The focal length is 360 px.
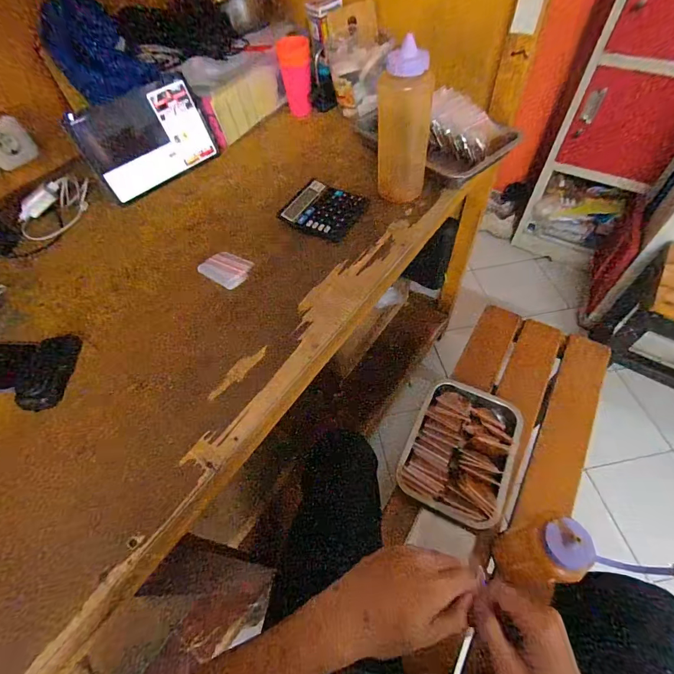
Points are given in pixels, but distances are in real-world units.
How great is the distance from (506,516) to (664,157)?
1.287 m

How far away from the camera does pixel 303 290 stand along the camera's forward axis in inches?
22.09

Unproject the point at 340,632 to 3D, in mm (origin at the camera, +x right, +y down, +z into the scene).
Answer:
(3, 249, 305)

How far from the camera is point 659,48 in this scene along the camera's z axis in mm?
1029

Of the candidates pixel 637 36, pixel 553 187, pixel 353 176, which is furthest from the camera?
pixel 553 187

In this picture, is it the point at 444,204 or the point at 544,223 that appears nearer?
the point at 444,204

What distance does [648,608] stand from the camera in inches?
20.14

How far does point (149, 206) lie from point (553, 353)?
94.9cm

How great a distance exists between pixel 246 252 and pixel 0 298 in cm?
39.9

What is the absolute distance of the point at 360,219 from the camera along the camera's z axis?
0.636 m

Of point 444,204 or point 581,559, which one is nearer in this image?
point 581,559

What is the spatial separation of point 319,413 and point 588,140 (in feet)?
4.269

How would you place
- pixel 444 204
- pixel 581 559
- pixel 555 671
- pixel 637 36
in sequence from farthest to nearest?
pixel 637 36 > pixel 444 204 > pixel 581 559 > pixel 555 671

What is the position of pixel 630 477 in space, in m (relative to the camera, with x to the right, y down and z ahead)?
(0.975, 0.466, 1.206)

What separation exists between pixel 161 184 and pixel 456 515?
85.3 cm

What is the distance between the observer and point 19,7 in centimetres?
65.1

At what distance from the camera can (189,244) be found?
2.144ft

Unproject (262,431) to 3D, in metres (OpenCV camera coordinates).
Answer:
(-0.095, 0.120, 0.462)

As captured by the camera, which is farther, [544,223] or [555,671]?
[544,223]

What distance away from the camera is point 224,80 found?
76.1 centimetres

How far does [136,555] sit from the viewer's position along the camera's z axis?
36.9cm

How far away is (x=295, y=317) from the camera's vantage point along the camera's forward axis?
535mm

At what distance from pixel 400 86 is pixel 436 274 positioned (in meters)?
0.674
